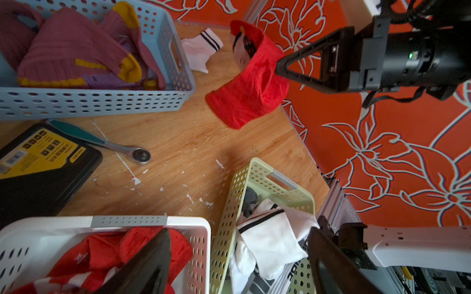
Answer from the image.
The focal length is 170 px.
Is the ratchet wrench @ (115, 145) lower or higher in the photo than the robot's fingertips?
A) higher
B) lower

A) higher

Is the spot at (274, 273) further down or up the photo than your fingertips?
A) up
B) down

B) down

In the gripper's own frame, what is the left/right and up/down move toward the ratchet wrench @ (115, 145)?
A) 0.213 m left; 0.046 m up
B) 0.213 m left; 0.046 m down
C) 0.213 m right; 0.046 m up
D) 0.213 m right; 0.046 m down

B) 0.213 m left; 0.046 m down

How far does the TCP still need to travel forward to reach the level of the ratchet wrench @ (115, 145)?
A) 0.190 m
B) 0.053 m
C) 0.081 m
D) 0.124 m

A) 0.190 m

